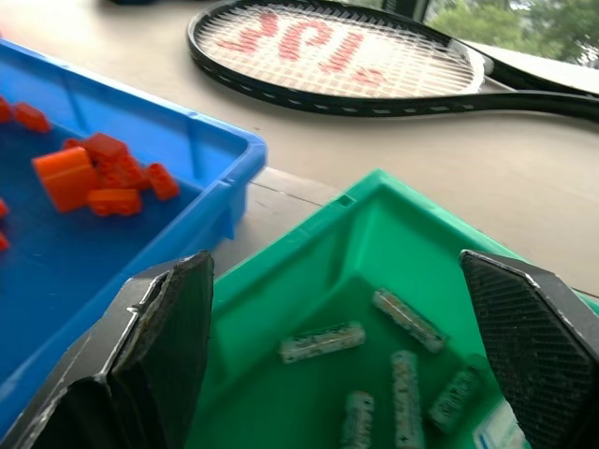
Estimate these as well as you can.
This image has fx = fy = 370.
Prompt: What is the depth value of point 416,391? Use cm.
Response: approx. 18.7 cm

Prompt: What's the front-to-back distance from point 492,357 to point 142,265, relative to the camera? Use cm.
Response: approx. 7.3 cm

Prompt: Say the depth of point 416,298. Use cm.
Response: approx. 21.2 cm

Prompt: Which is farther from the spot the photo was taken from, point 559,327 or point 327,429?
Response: point 327,429

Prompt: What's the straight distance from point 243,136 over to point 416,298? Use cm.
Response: approx. 14.1 cm

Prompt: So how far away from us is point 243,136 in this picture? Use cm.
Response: approx. 22.4 cm

